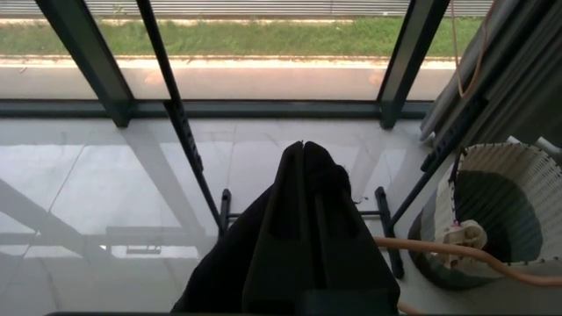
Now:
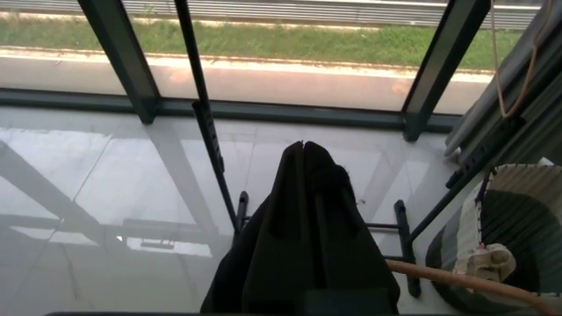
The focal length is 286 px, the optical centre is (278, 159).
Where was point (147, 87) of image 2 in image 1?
[120, 90]
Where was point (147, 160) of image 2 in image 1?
[126, 165]
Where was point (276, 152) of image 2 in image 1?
[257, 148]
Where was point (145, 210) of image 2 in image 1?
[126, 215]
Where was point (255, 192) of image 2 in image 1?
[239, 190]
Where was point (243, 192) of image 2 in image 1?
[225, 190]
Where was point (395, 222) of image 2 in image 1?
[377, 208]
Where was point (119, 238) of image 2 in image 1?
[103, 247]
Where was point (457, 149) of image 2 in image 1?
[432, 134]
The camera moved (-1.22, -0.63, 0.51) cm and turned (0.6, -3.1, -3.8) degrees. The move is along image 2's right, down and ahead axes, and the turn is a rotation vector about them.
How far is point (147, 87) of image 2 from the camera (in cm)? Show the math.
Match in image 1: (120, 90)
Lens distortion: small
With the camera's turn undone = (120, 90) rotated by (-0.6, 3.1, 3.8) degrees = (145, 85)
Shift in x = 145 - 147 = -2 px, too small to triangulate
Depth ≈ 103.7 cm
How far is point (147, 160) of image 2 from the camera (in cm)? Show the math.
Match in image 1: (126, 165)
Lens distortion: small
With the camera's turn undone = (126, 165) rotated by (-0.6, 3.1, 3.8) degrees = (145, 158)
Shift in x = 145 - 147 = -2 px, too small to triangulate
Depth ≈ 103.7 cm
